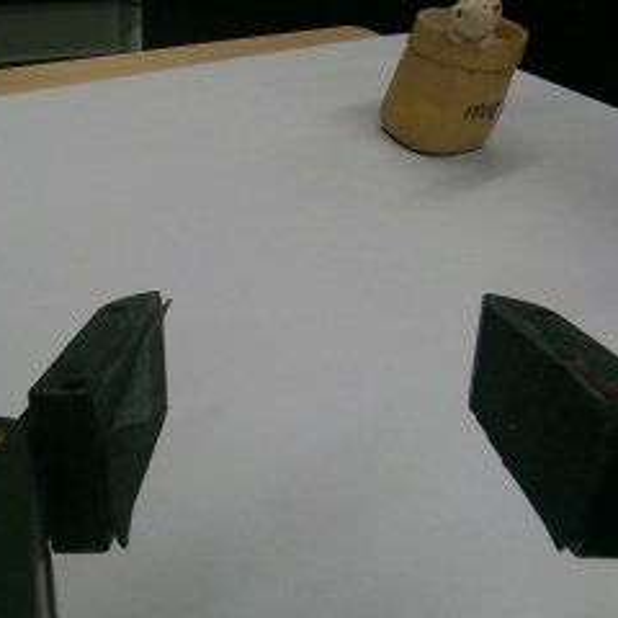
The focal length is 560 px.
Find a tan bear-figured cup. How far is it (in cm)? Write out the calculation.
Pixel: (441, 109)
Edge pixels: (399, 60), (504, 102)
Apparent size = sqrt((504 - 399)**2 + (102 - 60)**2) = 113 px
Physical size ~ 7.8 cm
Depth = focal length * physical size / apparent size = 560 * 7.8 / 113 = 38.7 cm
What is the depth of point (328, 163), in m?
0.367
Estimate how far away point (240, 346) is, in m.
0.232
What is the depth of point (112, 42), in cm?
166.7
